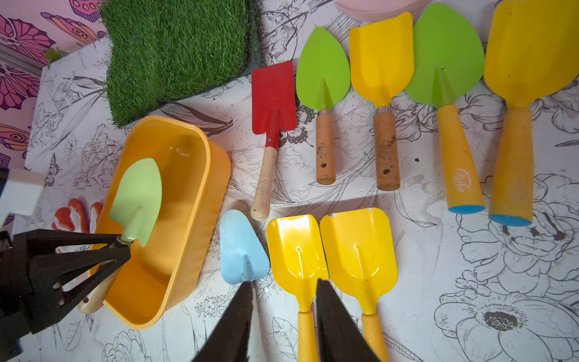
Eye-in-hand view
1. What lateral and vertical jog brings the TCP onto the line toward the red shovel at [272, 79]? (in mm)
left by 19 mm / up by 75 mm
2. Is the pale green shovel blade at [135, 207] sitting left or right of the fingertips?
left
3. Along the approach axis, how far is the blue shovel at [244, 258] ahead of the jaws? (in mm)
approx. 138 mm
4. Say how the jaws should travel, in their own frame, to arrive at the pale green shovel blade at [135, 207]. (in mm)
left by 166 mm / down by 41 mm / forward by 123 mm
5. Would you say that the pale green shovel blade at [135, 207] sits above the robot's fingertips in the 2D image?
yes
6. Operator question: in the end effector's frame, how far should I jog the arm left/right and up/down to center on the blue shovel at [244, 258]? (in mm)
left by 56 mm / down by 127 mm
